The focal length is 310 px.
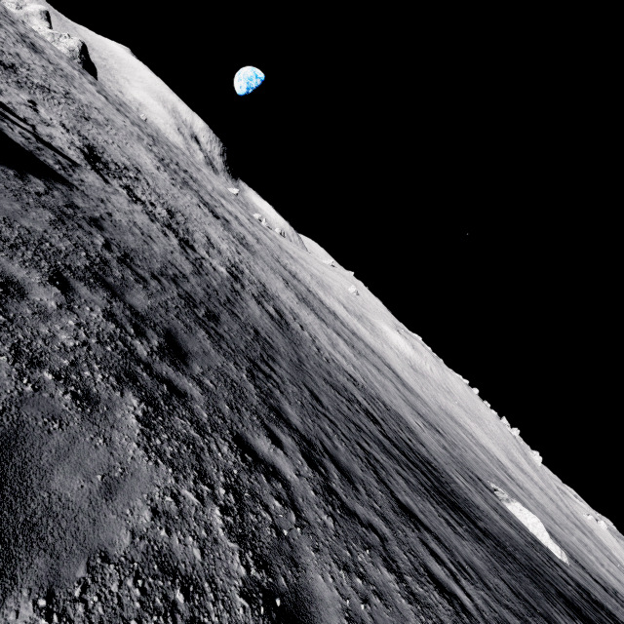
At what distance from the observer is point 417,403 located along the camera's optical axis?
3994 centimetres

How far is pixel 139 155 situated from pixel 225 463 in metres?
37.2

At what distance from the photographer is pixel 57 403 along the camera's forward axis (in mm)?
2775

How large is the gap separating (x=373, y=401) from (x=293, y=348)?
27.5 ft

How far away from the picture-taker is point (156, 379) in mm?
4281

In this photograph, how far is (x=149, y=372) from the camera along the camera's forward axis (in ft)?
14.1

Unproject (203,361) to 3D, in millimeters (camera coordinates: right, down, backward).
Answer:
(-2111, 956, -6059)

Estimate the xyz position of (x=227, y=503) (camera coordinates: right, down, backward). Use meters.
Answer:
(-0.88, 2.00, -3.26)

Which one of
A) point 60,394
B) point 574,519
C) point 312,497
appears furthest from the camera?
point 574,519

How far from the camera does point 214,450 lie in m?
3.86

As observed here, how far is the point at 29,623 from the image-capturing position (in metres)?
1.55

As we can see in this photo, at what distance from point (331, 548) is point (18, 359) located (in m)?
4.03

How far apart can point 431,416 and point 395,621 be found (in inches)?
1551

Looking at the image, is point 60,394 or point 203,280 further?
point 203,280

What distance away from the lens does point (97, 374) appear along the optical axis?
348 centimetres

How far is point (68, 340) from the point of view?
11.9 ft

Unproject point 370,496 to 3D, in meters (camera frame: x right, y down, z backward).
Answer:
(1.18, 3.77, -6.36)

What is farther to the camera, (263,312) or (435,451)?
(435,451)

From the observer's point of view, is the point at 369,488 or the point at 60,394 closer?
the point at 60,394

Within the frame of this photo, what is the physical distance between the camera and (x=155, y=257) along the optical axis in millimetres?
10719

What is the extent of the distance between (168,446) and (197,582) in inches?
53.4

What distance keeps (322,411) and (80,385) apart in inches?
283

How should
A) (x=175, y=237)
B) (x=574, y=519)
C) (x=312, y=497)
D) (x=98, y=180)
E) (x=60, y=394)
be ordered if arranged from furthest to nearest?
(x=574, y=519) > (x=175, y=237) > (x=98, y=180) > (x=312, y=497) > (x=60, y=394)
